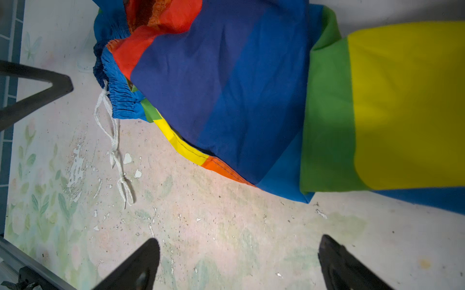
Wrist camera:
<question>Moving forward 50 centimetres along where it's aimed, does the hand stay short of the white braided drawstring at pixel (x=114, y=140)? Return a boolean.</question>
<answer>False</answer>
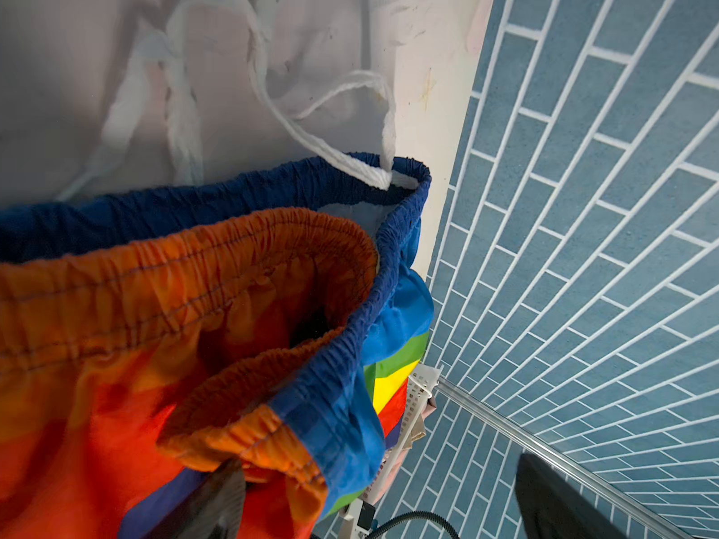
<question>Moving forward 3.8 centimetres along where it's aimed, does the hand stay short of the gathered waistband at pixel (x=168, y=280)? Return a boolean.</question>
<answer>False</answer>
